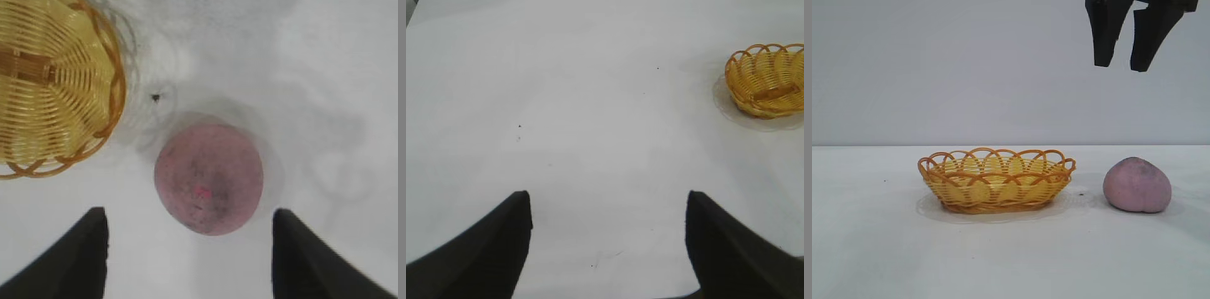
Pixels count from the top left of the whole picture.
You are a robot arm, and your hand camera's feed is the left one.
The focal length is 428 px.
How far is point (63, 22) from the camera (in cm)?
24.5
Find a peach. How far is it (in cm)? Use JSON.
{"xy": [208, 178], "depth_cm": 22.6}
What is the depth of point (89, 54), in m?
0.252
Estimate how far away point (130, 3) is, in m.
0.264
